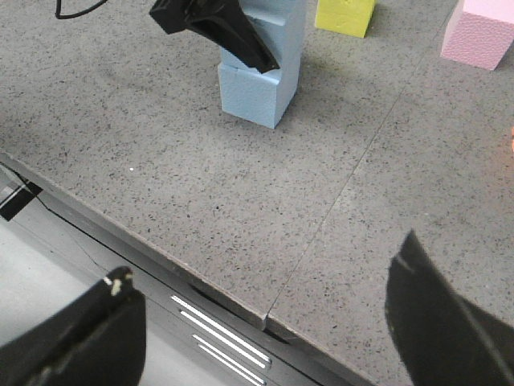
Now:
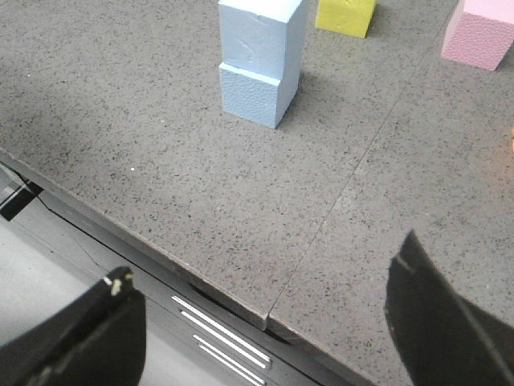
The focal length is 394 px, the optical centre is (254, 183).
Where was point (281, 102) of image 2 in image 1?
[280, 102]
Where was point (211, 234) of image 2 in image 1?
[210, 234]
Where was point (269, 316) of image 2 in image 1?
[268, 316]
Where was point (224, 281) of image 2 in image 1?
[223, 280]
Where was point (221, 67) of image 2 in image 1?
[219, 67]
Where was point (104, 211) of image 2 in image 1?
[103, 211]
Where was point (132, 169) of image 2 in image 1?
[131, 169]
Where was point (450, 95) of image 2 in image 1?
[449, 95]
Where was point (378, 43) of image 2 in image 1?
[378, 43]
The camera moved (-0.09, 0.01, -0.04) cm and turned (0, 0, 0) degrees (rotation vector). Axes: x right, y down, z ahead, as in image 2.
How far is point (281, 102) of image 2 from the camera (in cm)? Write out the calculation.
In image 1: (280, 102)
Lens distortion: small
Without the rotation = (280, 102) rotated by (0, 0, 0) degrees = (280, 102)
Disparity in x = 280 - 281 = -1 px, too small to triangulate
Estimated depth ≈ 38.5 cm
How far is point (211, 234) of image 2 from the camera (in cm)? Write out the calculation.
In image 1: (210, 234)
Lens distortion: small
Without the rotation = (210, 234) rotated by (0, 0, 0) degrees = (210, 234)
Disparity in x = 210 - 211 = -1 px, too small to triangulate
Estimated depth ≈ 33.7 cm
